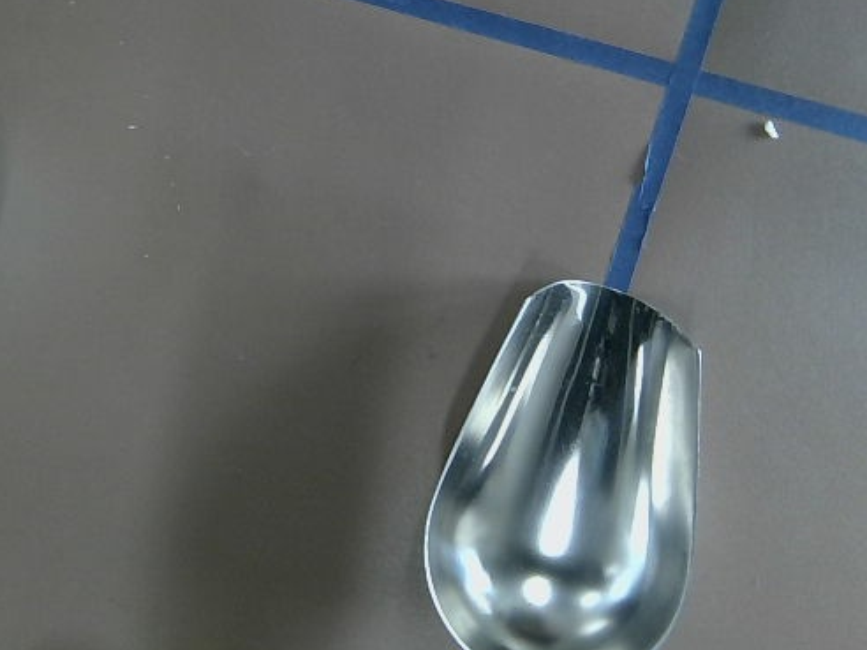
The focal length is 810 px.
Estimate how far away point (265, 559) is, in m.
0.35
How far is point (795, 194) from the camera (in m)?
0.33
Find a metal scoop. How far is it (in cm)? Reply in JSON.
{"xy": [561, 517], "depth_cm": 31.3}
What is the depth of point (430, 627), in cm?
34.2
